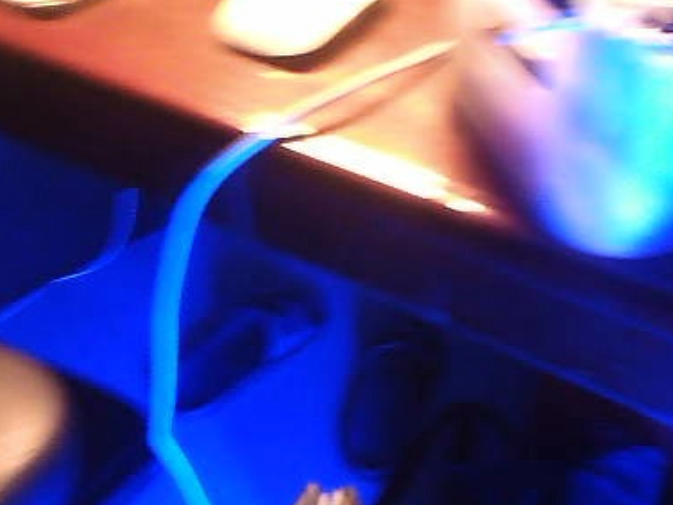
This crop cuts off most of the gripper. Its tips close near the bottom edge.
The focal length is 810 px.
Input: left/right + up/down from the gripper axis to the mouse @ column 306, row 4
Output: Left 49mm and down 51mm
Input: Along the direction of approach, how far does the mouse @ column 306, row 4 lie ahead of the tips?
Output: Roughly 359mm
